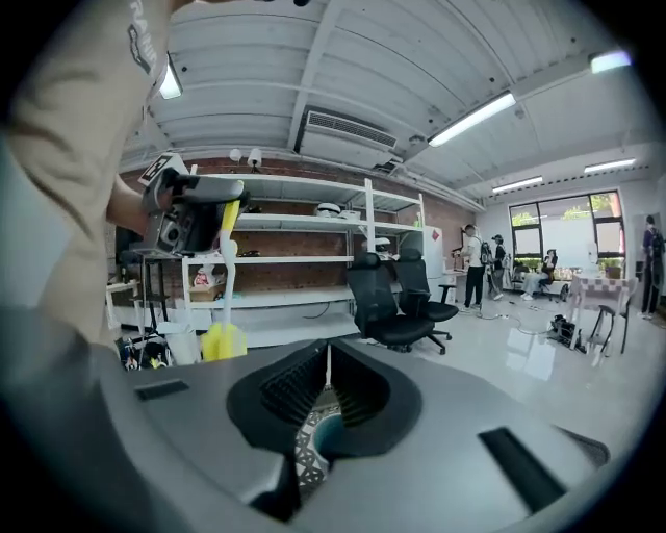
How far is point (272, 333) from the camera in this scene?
5.565 ft

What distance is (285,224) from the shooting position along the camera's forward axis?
70.17 inches

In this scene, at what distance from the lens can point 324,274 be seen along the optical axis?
2.356 m

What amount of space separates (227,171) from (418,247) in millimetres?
3128

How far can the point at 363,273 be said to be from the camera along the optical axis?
166.9 cm

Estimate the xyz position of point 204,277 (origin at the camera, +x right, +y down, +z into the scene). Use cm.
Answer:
(-125.5, 14.1, 131.9)

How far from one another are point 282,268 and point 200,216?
79.68 inches

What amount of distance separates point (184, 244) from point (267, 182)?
5.424ft

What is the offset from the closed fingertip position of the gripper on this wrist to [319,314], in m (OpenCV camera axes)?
(-0.150, 0.708, 2.143)

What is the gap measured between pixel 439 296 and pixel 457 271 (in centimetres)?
106.7

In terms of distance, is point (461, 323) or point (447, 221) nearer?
point (461, 323)

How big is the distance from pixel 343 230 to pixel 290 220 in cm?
98.2

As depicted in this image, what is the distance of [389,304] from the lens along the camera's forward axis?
5.023ft

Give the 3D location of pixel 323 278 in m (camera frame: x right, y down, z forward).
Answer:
(-0.113, 0.228, 2.348)

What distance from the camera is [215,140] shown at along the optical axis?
177.3 cm

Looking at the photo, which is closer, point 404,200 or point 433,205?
point 404,200

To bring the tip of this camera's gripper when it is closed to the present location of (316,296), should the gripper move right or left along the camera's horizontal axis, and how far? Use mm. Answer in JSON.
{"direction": "left", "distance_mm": 151}

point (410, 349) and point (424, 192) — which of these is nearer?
point (410, 349)

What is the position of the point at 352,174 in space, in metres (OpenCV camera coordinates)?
(0.377, -1.550, 2.513)

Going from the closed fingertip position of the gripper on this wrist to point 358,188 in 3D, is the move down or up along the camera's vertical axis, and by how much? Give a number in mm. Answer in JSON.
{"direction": "up", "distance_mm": 957}

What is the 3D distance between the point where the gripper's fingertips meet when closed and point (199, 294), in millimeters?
1750

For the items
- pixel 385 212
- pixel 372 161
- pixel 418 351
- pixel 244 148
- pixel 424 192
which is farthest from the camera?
pixel 424 192

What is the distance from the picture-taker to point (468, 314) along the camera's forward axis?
7.287 ft

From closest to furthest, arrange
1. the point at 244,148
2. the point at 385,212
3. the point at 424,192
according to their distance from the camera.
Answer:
the point at 244,148 < the point at 385,212 < the point at 424,192

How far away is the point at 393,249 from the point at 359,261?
4.442 feet

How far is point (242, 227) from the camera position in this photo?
187.2cm

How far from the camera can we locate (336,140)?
177.9 centimetres
